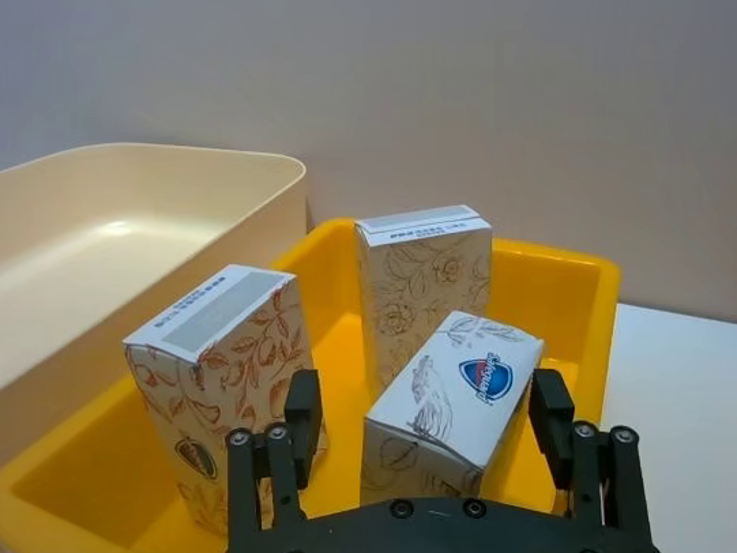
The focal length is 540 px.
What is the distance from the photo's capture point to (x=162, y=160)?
49.3cm

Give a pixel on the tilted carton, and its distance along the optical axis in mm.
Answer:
(454, 397), 149 mm

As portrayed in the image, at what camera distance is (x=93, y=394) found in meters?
0.246

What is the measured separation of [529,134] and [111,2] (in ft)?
1.184

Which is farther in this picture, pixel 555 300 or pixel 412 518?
pixel 555 300

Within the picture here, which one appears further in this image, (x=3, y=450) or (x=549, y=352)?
(x=549, y=352)

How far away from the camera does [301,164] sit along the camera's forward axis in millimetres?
429

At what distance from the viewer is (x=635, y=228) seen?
352mm

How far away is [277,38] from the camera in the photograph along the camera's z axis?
1.315 feet

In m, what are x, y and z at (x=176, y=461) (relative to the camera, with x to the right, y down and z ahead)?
(-0.075, 0.072, 0.211)

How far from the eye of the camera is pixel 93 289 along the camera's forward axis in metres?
0.432

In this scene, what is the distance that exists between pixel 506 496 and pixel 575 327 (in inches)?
4.36

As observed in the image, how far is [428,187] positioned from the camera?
0.405 metres

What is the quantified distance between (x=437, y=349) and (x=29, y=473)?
0.140 metres

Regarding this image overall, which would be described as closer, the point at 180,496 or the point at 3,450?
the point at 3,450

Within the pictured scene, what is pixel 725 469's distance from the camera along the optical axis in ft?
0.813

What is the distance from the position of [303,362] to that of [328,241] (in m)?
0.120

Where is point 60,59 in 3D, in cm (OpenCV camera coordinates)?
(-28.6, -20.3, 51.1)
